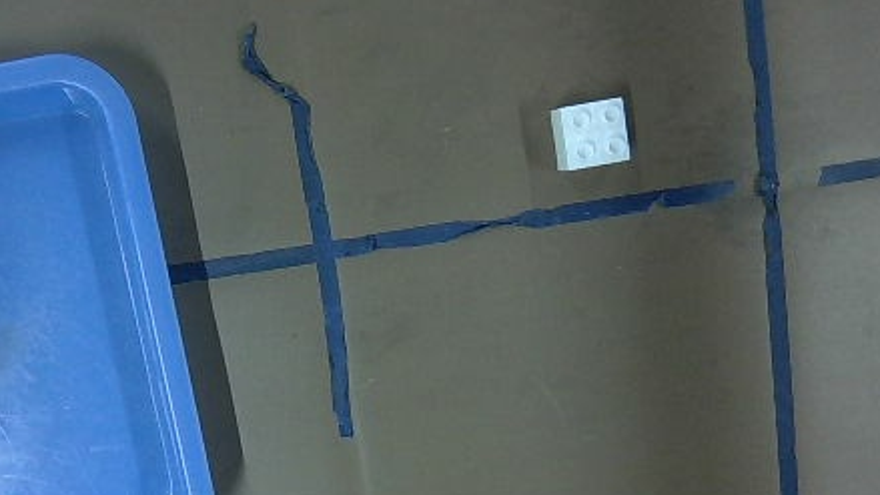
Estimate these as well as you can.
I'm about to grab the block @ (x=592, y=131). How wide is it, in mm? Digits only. 39
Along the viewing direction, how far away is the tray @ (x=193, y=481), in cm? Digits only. 47.3
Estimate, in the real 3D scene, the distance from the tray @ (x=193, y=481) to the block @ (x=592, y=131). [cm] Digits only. 26.6
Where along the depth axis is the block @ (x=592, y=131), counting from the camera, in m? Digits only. 0.464
